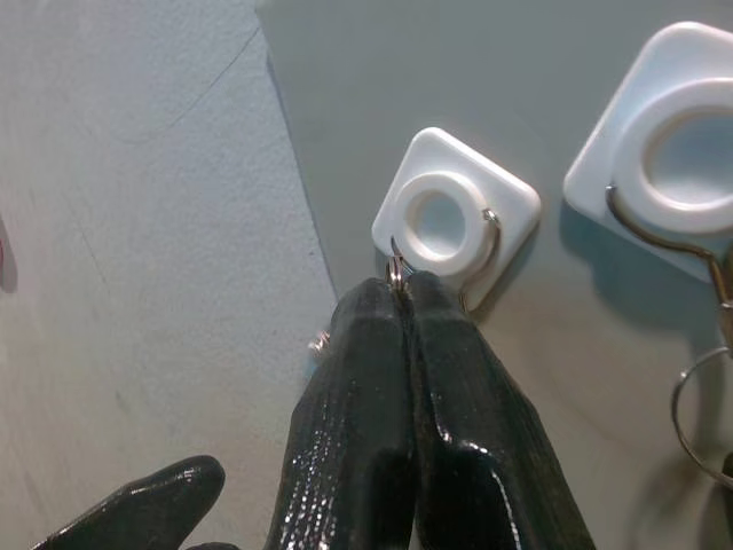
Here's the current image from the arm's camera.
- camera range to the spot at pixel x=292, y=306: 17.2 cm.
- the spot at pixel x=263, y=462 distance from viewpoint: 21.0 cm.
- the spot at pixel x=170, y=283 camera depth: 23.3 cm.
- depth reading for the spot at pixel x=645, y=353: 9.7 cm.
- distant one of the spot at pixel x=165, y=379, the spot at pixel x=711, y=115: The spot at pixel x=165, y=379.
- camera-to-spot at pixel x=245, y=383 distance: 20.4 cm.
